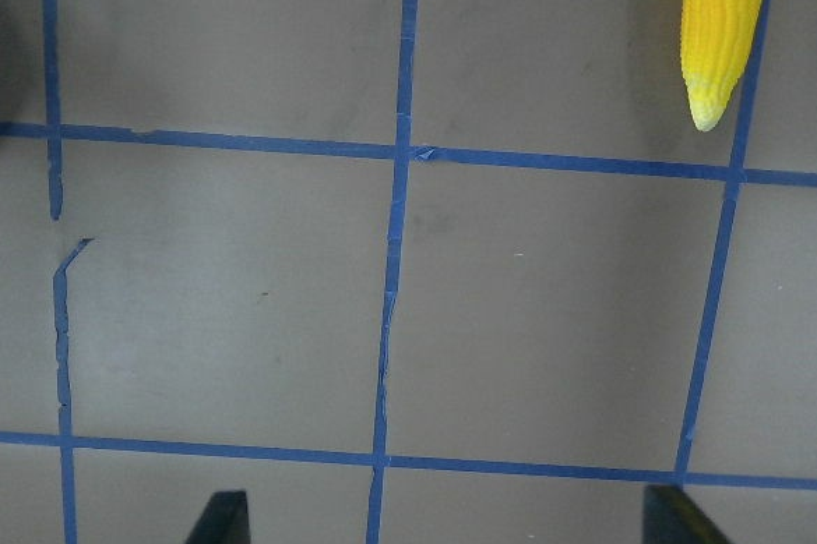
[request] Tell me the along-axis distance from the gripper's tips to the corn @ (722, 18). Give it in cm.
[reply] 25.3 cm
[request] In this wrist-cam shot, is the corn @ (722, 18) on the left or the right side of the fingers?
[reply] right
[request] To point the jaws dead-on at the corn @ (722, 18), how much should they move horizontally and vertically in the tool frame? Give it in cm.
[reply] 18.4 cm to the right, 18.5 cm up
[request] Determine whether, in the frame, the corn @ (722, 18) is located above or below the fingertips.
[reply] above
